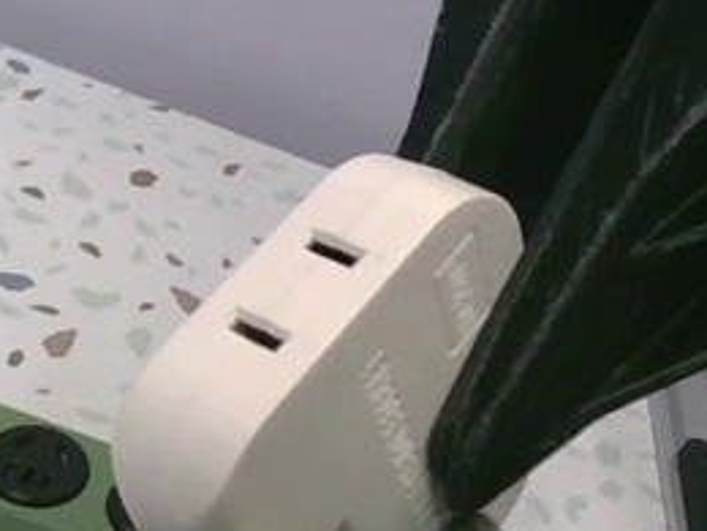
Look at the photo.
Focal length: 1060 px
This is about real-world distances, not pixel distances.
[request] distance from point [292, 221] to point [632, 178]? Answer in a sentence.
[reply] It's about 42mm.
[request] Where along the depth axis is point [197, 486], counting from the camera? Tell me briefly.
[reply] Roughly 102mm.
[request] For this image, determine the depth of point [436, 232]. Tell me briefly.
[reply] 115mm from the camera.
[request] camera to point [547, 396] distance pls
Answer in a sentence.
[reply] I'd estimate 134mm.
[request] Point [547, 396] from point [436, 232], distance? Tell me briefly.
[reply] About 32mm.
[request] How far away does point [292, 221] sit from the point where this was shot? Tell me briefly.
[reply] 119mm.
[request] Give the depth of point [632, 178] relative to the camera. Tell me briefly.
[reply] Roughly 129mm from the viewpoint.
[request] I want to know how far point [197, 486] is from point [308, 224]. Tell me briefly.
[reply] Around 32mm, point to point.
